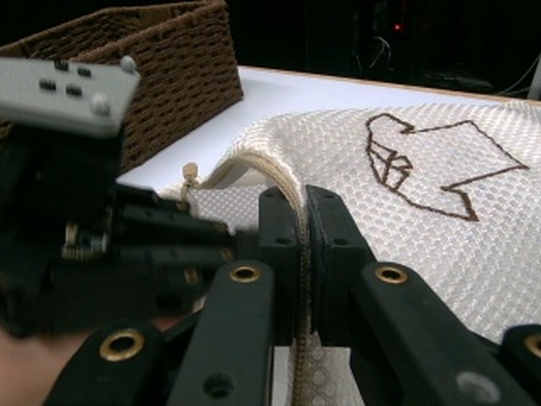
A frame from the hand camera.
Q1. What is the direct line distance between pixel (112,303) and pixel (46,75) (centimetres)? Number only.
A1. 7.9

Q2. Is pixel (46,75) or is pixel (166,345) the farther one from the camera?
A2. pixel (46,75)

Q3. Give me the range from the camera to pixel (103,49). Measure in centimetres. Number only.
A3. 33.9

Q4. Has pixel (166,82) got more than 80 cm of space between it and the camera?
A4. No.

